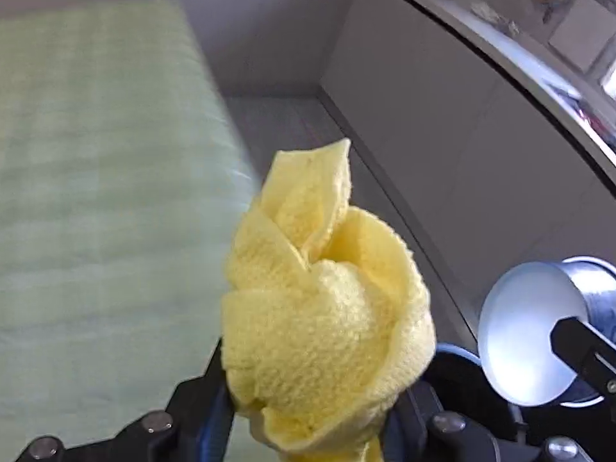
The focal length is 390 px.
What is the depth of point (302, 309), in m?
0.092
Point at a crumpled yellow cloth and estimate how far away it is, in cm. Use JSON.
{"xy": [322, 319], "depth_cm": 8.9}
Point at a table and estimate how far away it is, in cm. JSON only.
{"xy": [11, 210], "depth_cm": 18.4}
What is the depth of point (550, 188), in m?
0.933
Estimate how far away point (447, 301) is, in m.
1.361
